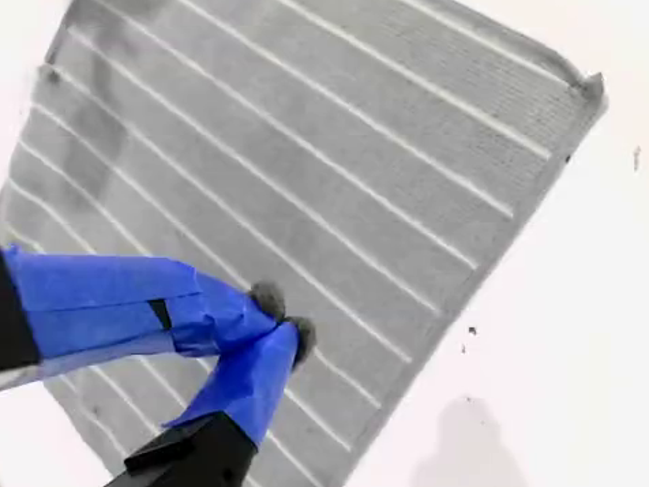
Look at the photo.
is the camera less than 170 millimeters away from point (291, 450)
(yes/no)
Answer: No
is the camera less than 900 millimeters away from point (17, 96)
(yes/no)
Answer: Yes
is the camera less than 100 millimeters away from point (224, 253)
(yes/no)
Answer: No
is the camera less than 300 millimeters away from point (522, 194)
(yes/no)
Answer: Yes
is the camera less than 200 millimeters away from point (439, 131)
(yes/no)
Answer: No
